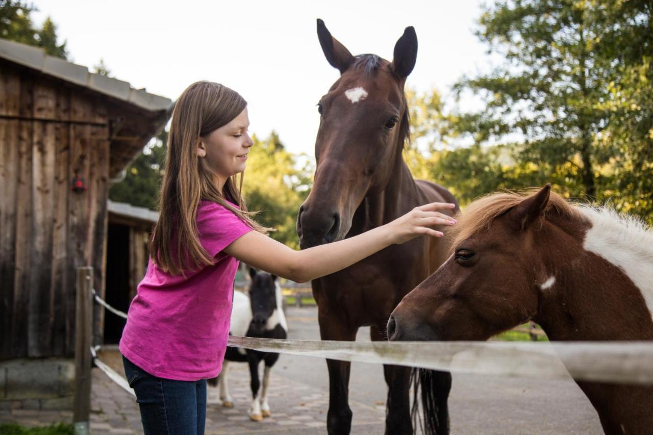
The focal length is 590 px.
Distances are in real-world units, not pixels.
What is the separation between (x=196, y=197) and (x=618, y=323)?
5.09ft

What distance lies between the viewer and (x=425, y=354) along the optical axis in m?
1.50

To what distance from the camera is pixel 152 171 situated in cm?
3831

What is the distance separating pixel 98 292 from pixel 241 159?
6116 mm

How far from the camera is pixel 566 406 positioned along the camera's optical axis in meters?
6.70

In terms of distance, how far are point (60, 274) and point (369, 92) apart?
18.3 feet

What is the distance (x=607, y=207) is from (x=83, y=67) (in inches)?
254

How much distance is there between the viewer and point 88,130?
7.52 metres

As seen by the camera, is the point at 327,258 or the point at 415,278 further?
the point at 415,278

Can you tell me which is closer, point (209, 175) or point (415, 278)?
point (209, 175)

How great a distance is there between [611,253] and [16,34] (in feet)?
92.6

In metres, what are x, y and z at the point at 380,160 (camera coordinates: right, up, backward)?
(0.29, 0.31, -3.22)

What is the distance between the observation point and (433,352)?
1.48 m

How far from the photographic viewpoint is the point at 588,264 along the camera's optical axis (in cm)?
217

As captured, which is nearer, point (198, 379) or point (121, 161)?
point (198, 379)

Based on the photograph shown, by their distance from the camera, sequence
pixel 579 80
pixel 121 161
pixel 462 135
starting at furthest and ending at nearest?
pixel 462 135 → pixel 579 80 → pixel 121 161

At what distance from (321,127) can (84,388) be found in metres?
3.49

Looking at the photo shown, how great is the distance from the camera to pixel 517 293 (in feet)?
7.02

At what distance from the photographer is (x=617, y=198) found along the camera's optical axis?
13.3 metres

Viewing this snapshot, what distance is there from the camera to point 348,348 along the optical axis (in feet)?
6.14

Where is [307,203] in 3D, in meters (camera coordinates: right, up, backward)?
(-0.09, 0.06, -2.63)

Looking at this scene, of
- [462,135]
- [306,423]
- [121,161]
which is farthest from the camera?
[462,135]

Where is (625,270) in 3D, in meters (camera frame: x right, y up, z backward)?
(1.10, -0.20, -2.17)
